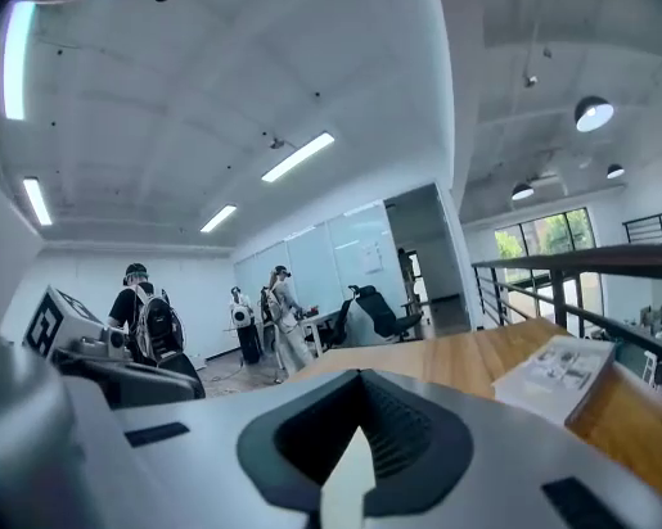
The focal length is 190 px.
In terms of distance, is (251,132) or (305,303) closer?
(251,132)

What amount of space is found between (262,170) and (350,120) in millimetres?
1874

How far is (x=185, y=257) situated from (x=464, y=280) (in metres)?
5.880

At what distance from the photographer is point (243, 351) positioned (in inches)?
140.92

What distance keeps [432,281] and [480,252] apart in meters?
1.634

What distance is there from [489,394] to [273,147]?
256.9 centimetres

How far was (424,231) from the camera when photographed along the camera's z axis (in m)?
5.295

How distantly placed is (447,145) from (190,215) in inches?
217.44

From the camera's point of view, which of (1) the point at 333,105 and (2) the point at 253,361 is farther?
(2) the point at 253,361

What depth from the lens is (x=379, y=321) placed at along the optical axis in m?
2.460

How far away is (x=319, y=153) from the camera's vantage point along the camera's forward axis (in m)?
3.351

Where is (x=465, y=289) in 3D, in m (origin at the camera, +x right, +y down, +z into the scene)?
(1.894, 0.344, 2.309)

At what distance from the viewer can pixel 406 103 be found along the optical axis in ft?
7.632

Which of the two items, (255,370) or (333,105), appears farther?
(255,370)

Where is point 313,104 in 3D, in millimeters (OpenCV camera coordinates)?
(-324, -2257, 2343)

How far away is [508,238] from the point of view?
4.144m

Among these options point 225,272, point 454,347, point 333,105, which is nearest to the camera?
point 454,347

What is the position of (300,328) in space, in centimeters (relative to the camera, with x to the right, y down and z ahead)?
(-43.7, 86.7, 259.2)

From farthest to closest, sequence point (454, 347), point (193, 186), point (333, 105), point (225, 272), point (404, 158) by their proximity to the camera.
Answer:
point (225, 272) > point (193, 186) > point (404, 158) > point (333, 105) > point (454, 347)

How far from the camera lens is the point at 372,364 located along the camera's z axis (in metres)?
0.667

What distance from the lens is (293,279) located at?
12.933ft

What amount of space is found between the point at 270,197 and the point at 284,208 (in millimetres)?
577

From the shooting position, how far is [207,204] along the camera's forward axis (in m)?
4.229
